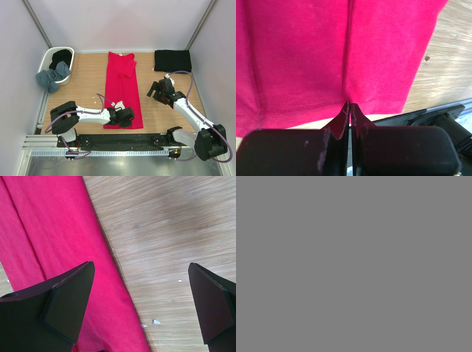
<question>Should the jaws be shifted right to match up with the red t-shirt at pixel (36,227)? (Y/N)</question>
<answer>N</answer>
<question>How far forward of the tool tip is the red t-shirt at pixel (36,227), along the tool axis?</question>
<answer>12.3 cm</answer>
